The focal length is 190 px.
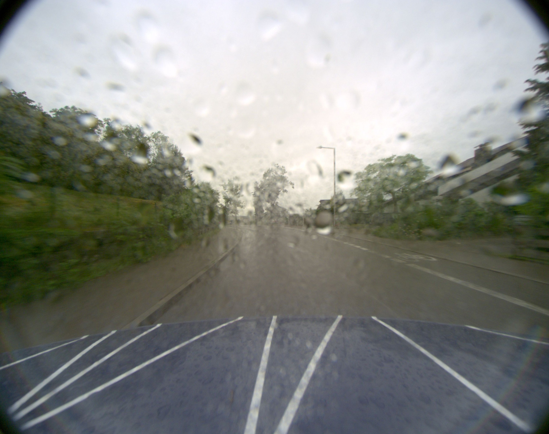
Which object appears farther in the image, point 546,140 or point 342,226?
point 342,226

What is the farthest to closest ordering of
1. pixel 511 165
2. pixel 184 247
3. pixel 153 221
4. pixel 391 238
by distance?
pixel 511 165 → pixel 391 238 → pixel 184 247 → pixel 153 221

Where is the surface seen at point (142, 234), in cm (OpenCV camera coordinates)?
(-496, 58, 720)

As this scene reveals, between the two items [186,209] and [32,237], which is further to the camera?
[186,209]

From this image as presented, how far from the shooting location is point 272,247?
36.0 feet

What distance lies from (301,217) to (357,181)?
11385 millimetres

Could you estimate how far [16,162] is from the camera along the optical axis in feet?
30.6

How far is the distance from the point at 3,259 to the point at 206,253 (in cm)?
590

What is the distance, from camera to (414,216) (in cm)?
1030

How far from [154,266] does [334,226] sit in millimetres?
16526

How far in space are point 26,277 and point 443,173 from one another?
3192 centimetres

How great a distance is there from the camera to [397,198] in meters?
22.3

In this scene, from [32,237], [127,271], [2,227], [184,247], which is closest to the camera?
[2,227]

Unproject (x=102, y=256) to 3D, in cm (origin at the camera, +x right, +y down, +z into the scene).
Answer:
(-474, 101, 528)

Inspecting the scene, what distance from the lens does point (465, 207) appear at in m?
9.87

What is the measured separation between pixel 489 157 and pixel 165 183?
31517mm

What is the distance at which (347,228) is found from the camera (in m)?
19.1

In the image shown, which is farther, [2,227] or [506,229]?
[506,229]

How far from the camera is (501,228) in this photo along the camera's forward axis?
8973 mm

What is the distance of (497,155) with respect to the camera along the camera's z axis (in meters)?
15.6

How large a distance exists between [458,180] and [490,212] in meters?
6.89

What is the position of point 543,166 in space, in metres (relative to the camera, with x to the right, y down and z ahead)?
(11.98, -2.37, 8.62)

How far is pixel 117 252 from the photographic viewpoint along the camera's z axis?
5.77 meters
